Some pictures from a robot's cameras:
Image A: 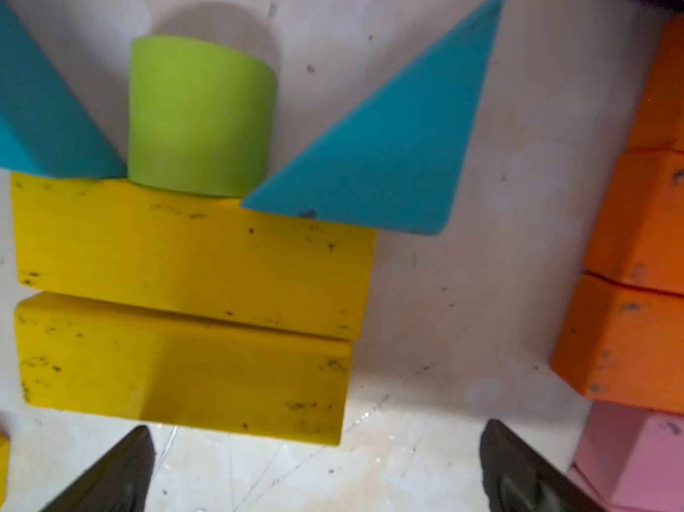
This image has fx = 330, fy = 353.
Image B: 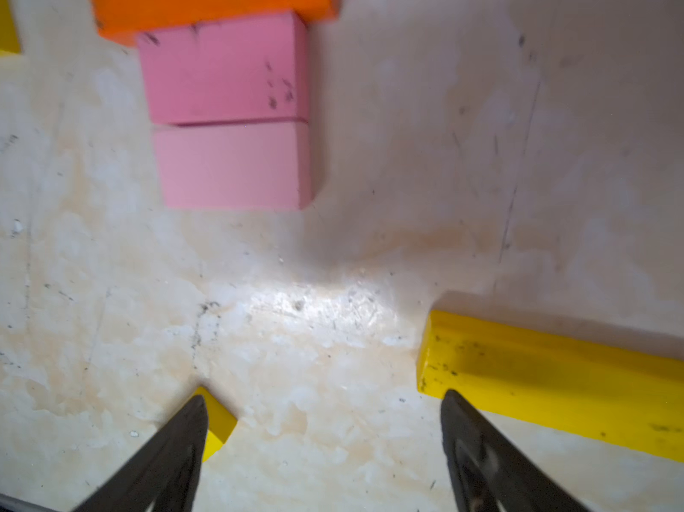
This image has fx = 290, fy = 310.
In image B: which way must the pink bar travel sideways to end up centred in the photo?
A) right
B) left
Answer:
A
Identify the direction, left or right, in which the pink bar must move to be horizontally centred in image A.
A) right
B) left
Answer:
B
